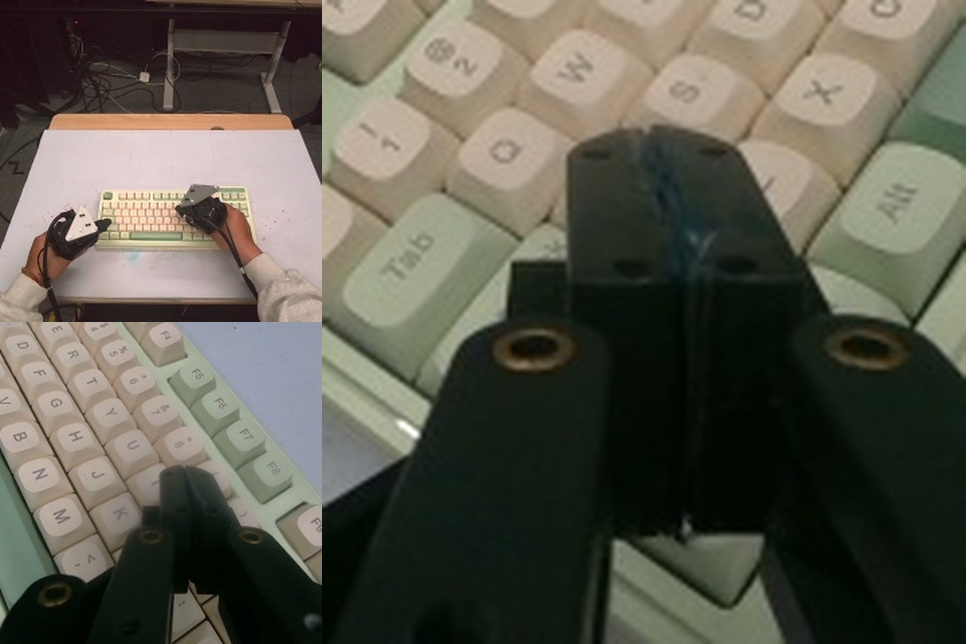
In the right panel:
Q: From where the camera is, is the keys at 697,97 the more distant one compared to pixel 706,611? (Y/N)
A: Y
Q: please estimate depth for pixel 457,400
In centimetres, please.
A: 7.4 cm
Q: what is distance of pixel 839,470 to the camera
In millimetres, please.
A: 72 mm
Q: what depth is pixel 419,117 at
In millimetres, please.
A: 150 mm
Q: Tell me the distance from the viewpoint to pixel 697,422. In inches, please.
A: 3.5 in
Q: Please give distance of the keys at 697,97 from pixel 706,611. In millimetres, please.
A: 76 mm
